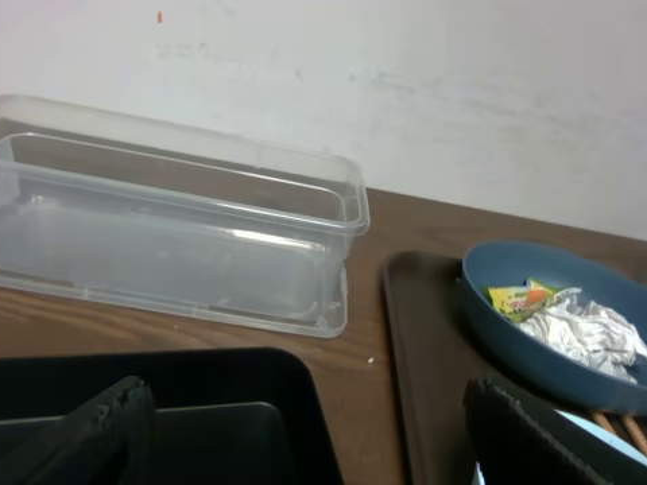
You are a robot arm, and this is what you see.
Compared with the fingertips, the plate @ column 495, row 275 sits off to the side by eighteen centimetres to the right.
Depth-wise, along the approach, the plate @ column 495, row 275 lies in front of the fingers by thirty centimetres.
